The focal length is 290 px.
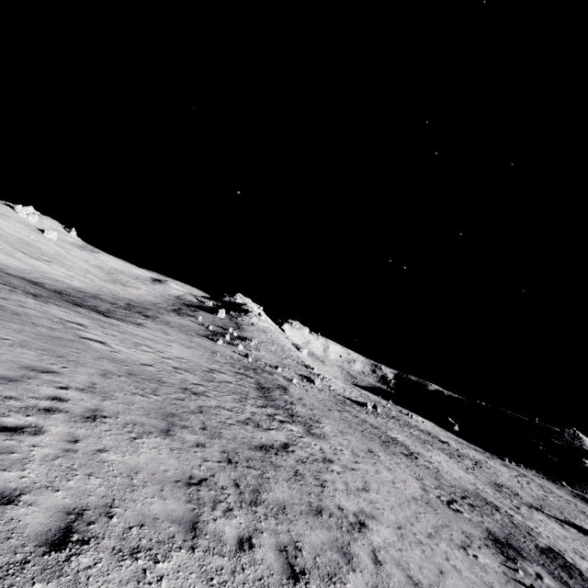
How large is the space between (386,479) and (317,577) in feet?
41.4

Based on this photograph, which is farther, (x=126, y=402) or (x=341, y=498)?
(x=341, y=498)

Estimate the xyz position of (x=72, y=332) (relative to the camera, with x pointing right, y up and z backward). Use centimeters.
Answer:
(-1139, -196, -1509)

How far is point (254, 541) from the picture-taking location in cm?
604

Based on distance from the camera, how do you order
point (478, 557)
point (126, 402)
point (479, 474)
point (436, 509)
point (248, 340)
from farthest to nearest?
point (248, 340)
point (479, 474)
point (436, 509)
point (478, 557)
point (126, 402)

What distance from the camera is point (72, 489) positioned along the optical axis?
15.9 feet

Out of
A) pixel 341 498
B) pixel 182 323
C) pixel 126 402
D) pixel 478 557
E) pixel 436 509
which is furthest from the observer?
pixel 182 323

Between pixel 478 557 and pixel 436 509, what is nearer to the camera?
pixel 478 557

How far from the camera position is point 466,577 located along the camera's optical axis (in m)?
9.27

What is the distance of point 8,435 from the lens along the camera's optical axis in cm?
534

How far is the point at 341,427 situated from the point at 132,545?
79.9 feet

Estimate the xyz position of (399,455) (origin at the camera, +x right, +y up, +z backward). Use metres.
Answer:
(9.23, -14.15, -25.80)

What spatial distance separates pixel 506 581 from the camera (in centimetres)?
1052

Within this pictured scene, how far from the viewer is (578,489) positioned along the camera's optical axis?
70.4 meters

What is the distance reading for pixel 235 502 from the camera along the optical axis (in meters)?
7.16

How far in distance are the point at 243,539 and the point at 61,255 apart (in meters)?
85.2

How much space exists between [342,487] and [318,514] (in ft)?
12.3

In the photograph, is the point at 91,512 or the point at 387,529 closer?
the point at 91,512

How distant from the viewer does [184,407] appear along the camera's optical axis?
40.2ft

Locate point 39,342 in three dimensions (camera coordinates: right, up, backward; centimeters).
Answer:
(-963, -183, -1114)

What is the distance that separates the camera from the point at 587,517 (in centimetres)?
4050

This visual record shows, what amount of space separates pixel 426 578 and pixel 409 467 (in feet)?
54.3

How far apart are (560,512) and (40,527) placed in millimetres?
55169
